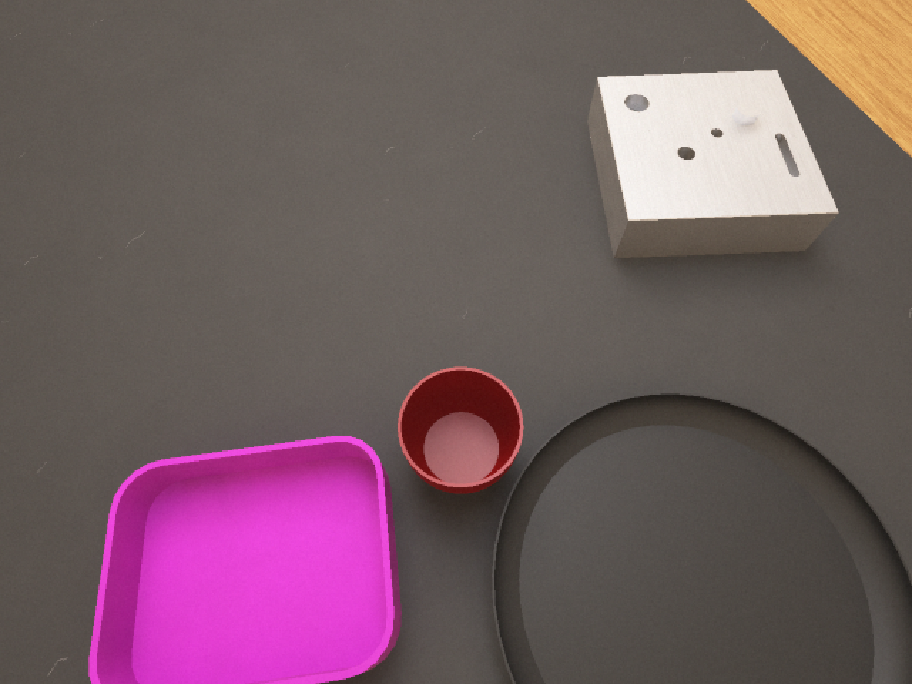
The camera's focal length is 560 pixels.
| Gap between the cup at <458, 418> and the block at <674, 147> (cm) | 14 |
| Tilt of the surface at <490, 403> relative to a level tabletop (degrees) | 75 |
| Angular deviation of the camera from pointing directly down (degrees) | 27 |
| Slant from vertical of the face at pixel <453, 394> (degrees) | 14 |
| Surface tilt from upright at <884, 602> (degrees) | 57 |
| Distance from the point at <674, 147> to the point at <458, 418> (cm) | 23 |
